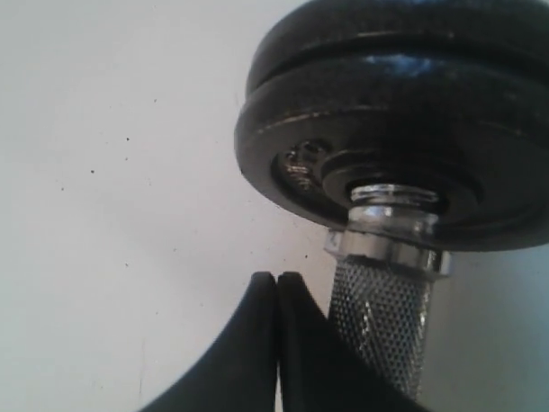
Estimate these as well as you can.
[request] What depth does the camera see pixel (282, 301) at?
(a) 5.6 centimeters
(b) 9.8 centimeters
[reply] b
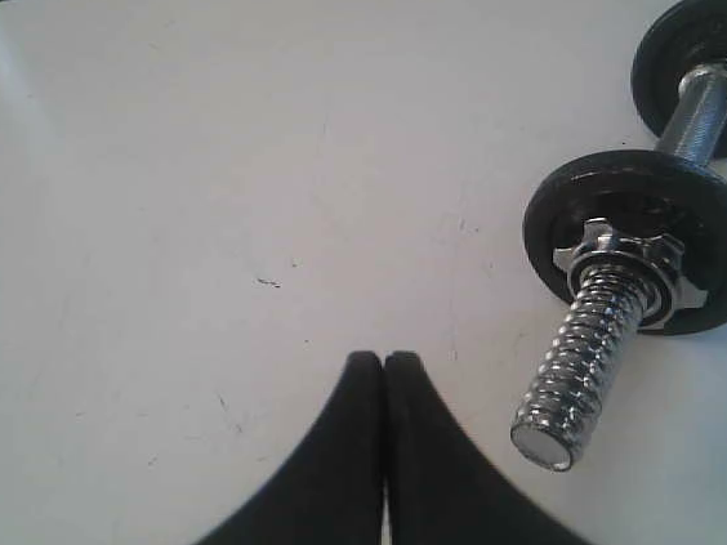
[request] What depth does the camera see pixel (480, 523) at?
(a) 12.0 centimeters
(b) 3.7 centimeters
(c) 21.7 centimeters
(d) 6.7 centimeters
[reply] d
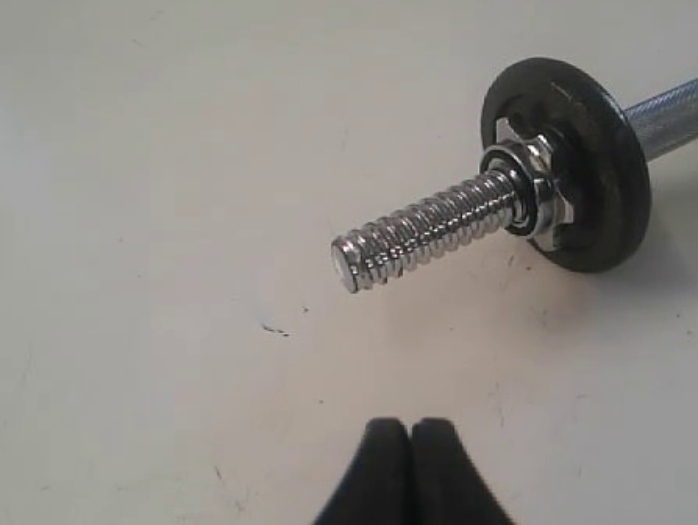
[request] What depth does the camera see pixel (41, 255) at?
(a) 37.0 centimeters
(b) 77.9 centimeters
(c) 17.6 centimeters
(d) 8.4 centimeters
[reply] a
